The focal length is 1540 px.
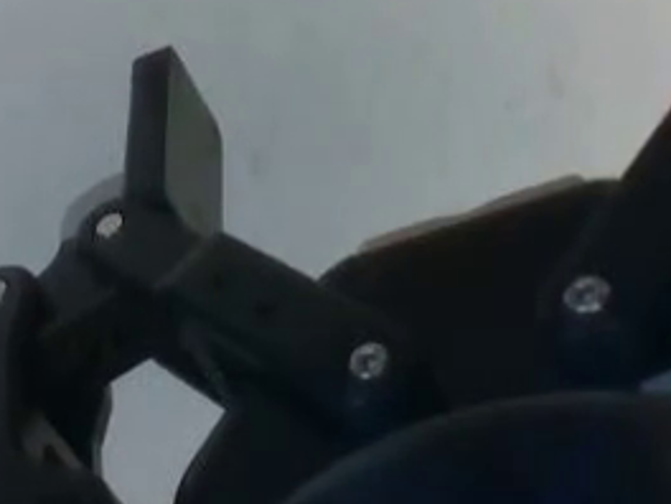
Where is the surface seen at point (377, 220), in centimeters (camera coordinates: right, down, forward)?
(1.4, -1.1, 51.5)

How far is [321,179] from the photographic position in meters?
0.51

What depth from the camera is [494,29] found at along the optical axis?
0.46 meters

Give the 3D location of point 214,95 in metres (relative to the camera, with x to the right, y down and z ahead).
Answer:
(-0.038, -0.049, 0.484)

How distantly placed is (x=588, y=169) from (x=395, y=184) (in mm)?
61

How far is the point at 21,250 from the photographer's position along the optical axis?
532 millimetres

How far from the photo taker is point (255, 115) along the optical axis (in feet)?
1.60

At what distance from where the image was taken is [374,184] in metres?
0.50

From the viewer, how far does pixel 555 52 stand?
0.47 meters

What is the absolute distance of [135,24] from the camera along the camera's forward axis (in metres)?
0.47

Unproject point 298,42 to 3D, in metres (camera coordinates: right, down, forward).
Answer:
(-0.011, -0.064, 0.469)

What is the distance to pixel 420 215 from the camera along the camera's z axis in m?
0.51

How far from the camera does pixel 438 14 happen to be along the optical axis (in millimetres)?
460
